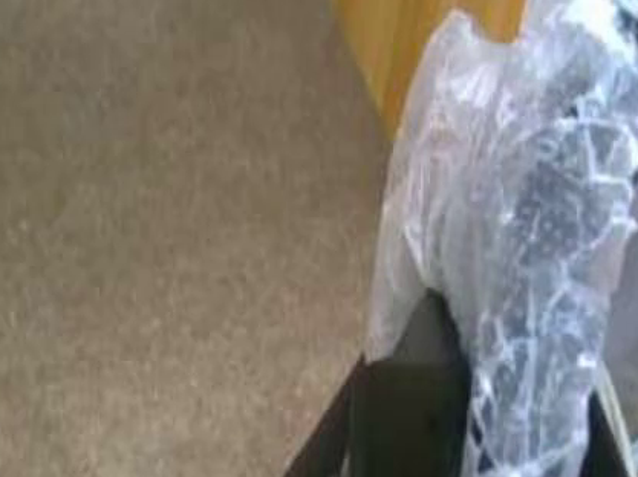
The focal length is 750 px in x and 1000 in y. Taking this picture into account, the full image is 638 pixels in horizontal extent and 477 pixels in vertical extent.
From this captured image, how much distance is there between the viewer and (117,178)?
2.111 ft

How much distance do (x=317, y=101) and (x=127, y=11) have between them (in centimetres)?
19.8

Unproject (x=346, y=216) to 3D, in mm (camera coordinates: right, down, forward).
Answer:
(25, -14, 656)

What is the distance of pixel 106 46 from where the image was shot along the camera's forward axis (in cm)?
73.4

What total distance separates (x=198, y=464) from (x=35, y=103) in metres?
0.31

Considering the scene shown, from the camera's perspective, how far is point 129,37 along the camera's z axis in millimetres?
744

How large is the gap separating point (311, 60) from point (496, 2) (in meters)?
0.27

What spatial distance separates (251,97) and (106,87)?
128 millimetres

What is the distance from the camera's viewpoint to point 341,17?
812mm

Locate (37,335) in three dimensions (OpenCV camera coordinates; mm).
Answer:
(-199, 53, 551)

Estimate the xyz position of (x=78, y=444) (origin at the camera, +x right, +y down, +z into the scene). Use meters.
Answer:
(-0.160, 0.104, 0.508)

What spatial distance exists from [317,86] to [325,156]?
0.250ft

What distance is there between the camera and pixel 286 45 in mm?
774

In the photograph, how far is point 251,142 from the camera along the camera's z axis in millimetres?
689

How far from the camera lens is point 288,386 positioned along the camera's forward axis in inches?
21.81

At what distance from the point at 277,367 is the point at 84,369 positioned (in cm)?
13.6

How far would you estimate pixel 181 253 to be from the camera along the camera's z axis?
60.9 cm

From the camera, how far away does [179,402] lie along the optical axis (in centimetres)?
53.5
